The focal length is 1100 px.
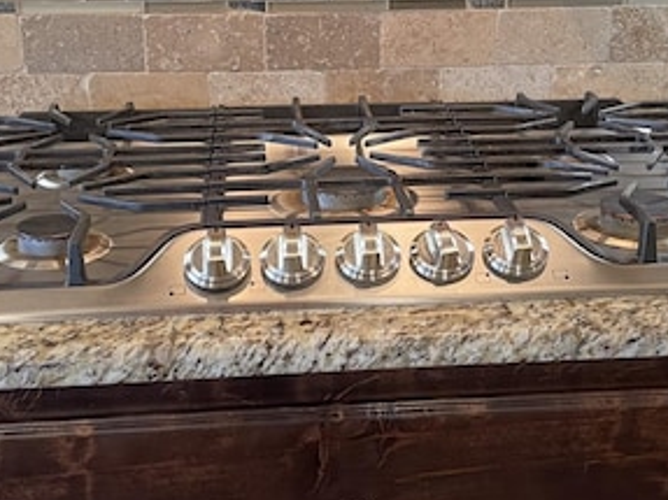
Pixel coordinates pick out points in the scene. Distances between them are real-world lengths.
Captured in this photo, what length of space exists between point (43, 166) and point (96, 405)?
40 centimetres

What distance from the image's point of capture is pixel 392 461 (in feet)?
3.13

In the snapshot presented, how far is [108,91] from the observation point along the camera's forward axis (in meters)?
1.45

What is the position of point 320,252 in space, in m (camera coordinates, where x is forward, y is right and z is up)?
(0.98, -0.01, 0.00)

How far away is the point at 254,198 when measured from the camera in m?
1.10

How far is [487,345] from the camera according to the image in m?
0.91

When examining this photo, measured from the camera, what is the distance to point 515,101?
1.47 meters

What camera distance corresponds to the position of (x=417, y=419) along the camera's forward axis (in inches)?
37.1

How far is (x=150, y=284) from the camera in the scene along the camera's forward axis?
3.11ft

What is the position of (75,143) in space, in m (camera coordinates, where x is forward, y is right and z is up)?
(1.32, -0.31, 0.13)

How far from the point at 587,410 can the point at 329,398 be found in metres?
0.22

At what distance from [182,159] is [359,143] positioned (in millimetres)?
208

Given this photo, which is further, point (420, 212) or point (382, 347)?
point (420, 212)

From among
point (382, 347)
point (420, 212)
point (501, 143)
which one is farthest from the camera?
point (501, 143)

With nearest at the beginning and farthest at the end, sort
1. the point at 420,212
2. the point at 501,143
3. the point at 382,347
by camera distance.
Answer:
the point at 382,347 → the point at 420,212 → the point at 501,143

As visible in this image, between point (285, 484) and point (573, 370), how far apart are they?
0.87 feet

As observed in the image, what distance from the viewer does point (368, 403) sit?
940 millimetres

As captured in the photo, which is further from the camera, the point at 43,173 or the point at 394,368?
the point at 43,173

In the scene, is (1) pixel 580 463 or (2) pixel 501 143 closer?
(1) pixel 580 463

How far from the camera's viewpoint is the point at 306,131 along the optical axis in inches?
51.2

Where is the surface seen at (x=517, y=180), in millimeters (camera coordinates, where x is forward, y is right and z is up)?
(1150, 193, 74)

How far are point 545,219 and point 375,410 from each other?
0.85 ft

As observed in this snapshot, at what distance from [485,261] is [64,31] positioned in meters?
0.71
